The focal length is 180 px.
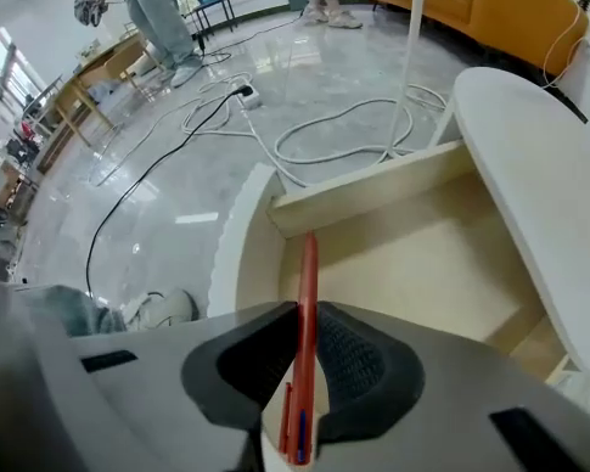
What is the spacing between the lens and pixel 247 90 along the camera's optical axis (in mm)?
451

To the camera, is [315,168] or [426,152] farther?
[315,168]

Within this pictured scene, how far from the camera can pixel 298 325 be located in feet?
0.370

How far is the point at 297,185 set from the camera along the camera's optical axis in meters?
0.345

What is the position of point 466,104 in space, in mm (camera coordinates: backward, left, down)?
(-107, -167, -123)

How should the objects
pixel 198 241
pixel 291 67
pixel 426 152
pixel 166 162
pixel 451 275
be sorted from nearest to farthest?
pixel 426 152 → pixel 451 275 → pixel 198 241 → pixel 166 162 → pixel 291 67

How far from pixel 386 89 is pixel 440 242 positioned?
0.512 m

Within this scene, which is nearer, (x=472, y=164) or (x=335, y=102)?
(x=472, y=164)

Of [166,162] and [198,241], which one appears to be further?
[166,162]

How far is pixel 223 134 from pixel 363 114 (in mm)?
385

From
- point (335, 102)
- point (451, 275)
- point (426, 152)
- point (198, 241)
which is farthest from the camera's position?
point (335, 102)

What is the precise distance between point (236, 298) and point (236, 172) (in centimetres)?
34.9

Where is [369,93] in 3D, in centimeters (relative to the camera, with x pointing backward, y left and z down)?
(-41.0, -21.1, -40.7)

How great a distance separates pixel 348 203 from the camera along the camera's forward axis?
167 millimetres

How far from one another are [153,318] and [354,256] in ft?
1.015

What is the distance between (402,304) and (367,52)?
3.050 feet

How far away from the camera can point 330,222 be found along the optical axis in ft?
0.629

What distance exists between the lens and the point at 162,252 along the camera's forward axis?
35.9 cm

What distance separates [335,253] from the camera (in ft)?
0.619

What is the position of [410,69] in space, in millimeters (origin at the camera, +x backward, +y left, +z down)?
(-428, -413, -588)

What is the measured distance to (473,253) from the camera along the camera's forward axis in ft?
0.504

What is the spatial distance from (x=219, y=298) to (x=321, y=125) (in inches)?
16.90

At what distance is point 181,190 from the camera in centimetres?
41.1
